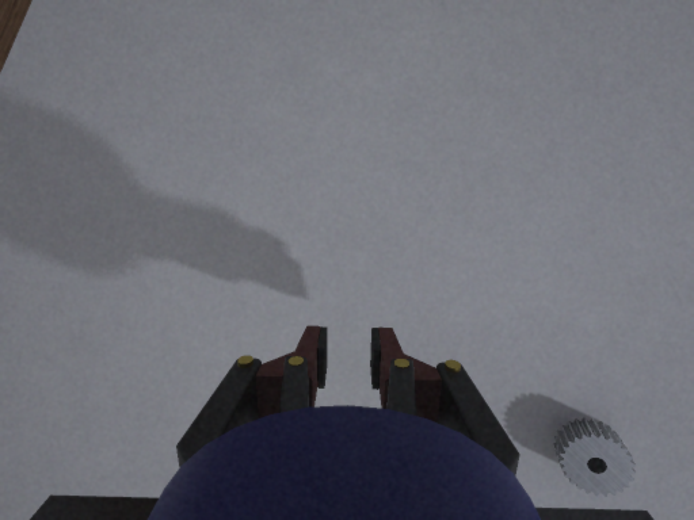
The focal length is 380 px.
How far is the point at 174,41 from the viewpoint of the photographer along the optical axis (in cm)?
18.9

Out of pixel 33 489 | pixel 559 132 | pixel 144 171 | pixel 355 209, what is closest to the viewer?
pixel 559 132

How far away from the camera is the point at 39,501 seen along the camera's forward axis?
266 millimetres

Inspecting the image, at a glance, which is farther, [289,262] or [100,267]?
[100,267]

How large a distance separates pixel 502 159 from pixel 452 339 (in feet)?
0.250

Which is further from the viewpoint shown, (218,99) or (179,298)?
(179,298)

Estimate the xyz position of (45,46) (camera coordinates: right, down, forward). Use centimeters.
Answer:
(-17.5, -12.4, 21.8)

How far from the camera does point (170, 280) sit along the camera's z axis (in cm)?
20.7

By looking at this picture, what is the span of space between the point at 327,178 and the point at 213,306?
9.2cm

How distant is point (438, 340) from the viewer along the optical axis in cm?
16.2

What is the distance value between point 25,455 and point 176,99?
273 millimetres

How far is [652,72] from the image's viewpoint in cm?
12.9

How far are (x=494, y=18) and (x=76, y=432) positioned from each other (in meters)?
0.327

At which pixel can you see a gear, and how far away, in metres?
(588, 444), 0.136 metres

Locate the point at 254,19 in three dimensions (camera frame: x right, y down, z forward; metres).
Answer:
(-0.043, -0.112, 0.174)

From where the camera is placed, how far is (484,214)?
0.495ft

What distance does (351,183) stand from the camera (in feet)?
0.549

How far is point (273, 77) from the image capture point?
174 mm
